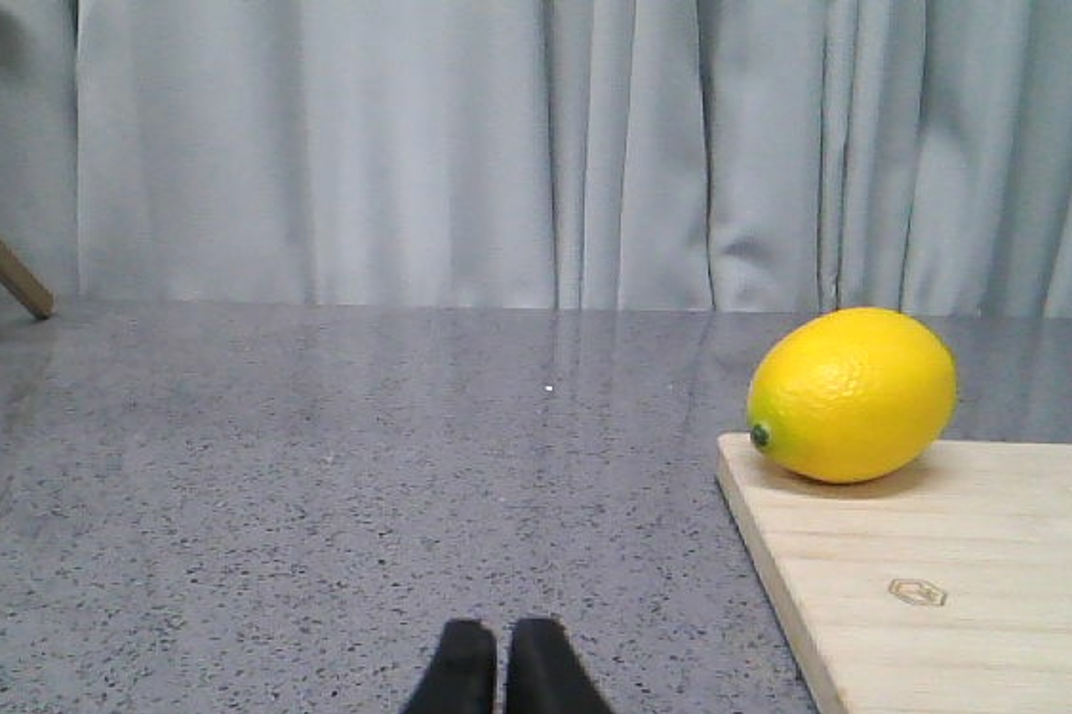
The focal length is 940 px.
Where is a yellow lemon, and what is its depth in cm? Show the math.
Location: (852, 395)
Edges: (749, 394), (956, 394)
Size in pixels = 956 - 749 = 207 px
Actual size ≈ 7.8 cm
Distance from the camera = focal length × actual size / size in pixels = 940 × 7.8 / 207 = 35.4 cm
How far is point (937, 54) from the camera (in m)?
0.69
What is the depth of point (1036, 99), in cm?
69.6
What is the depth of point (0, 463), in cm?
43.2
